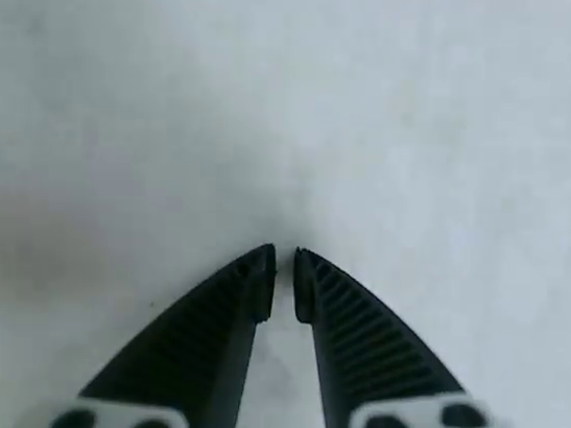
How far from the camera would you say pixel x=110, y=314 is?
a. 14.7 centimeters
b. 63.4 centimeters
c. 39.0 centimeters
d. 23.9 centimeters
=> a
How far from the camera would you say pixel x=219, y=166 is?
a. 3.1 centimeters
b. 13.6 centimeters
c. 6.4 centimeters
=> b
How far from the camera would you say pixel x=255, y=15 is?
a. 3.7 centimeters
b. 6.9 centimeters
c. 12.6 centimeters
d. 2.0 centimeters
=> c
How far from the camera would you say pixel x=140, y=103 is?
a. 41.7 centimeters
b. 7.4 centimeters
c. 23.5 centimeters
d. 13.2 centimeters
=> d
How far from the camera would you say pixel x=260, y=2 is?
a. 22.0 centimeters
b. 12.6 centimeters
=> b
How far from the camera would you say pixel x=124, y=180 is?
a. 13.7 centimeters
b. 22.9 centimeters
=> a
